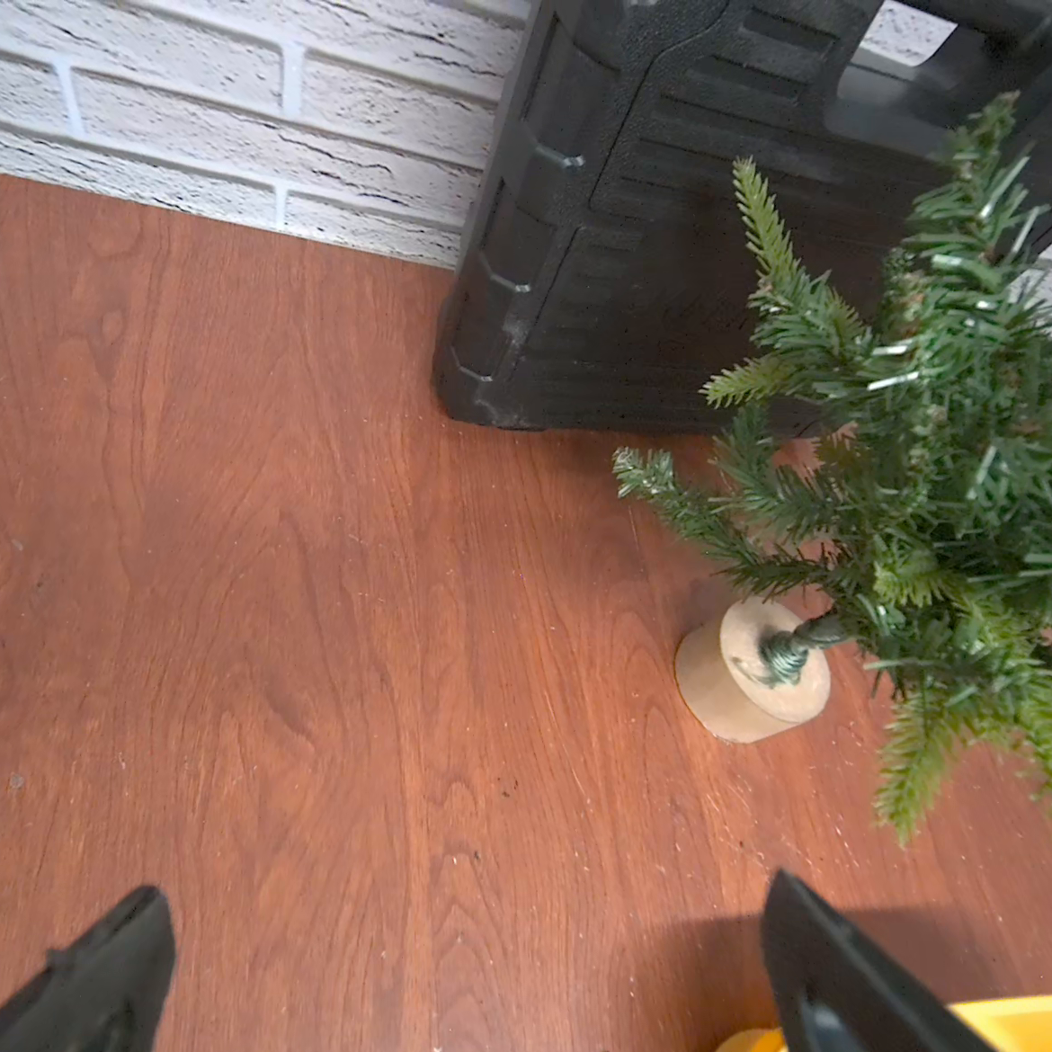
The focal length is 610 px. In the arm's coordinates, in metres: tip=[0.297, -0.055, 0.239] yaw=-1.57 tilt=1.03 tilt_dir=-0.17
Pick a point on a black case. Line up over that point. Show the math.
Black case: at (595, 312)
Going straight down, the gripper lands at: (340, 930)
Gap right in the picture: about 0.102 m
Gap up in the picture: about 0.286 m
Picture right, in the arm's axes = (cos(yaw), sin(yaw)) = (cos(-1.57), sin(-1.57)) = (0.001, -1.000)
Picture up, in the arm's axes = (-sin(yaw), cos(yaw)) = (1.000, 0.001)
Move = gap right * picture right + gap up * picture up = 0.102 * (0.001, -1.000) + 0.286 * (1.000, 0.001) = (0.286, -0.102) m
New position = tip + move = (0.297, -0.055) + (0.286, -0.102) = (0.583, -0.157) m
Length of the move = sqrt(0.286^2 + (-0.102)^2) = 0.304 m
Lined up before the move (within 0.02 m)? 0.304 >= 0.02, so no
